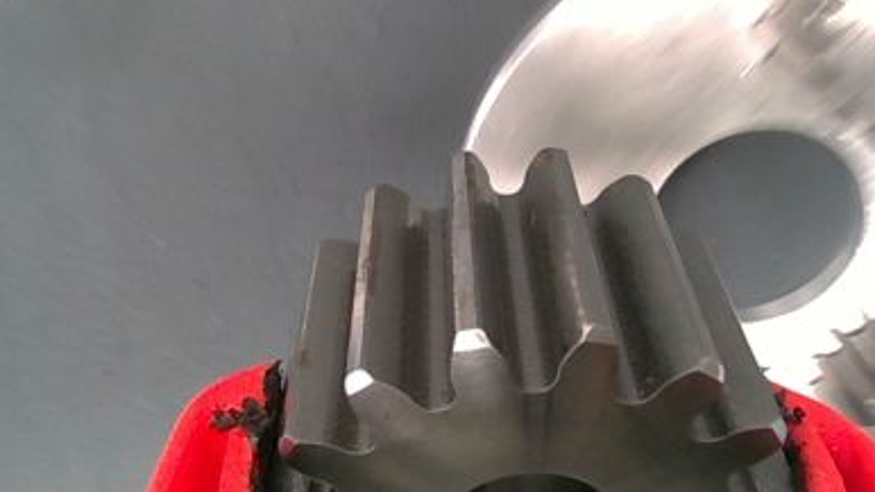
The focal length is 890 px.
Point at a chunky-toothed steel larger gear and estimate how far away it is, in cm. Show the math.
Pixel: (533, 411)
Opposite edges: (284, 437), (763, 377)
Size in the image = √((763 - 284)² + (437 - 377)²) = 483 px
True size ≈ 4.3 cm
Depth = focal length × true size / size in the image = 890 × 4.3 / 483 = 7.9 cm
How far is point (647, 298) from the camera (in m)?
0.081
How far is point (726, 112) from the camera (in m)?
0.193
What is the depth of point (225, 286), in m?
0.220
